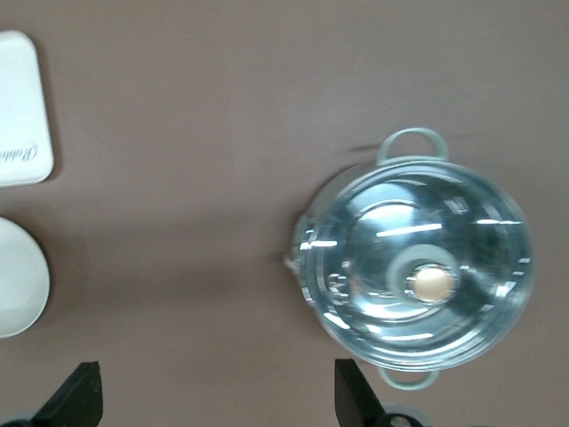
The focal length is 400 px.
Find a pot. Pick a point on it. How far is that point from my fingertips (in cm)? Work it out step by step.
Where the fingertips would meet: at (218, 367), depth ≈ 16.4 cm
Pot: at (419, 278), depth ≈ 39.1 cm
Forward = object depth - fingertip depth = 39.1 - 16.4 = 22.7 cm
Right of the fingertips ≈ 18.4 cm
Down from the fingertips ≈ -0.5 cm
Distance = √(forward² + right² + down²) = √(22.7² + 18.4² + (-0.5)²) = 29.2 cm
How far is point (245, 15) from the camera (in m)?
0.54
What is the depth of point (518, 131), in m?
0.53
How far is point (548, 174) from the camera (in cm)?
53.1
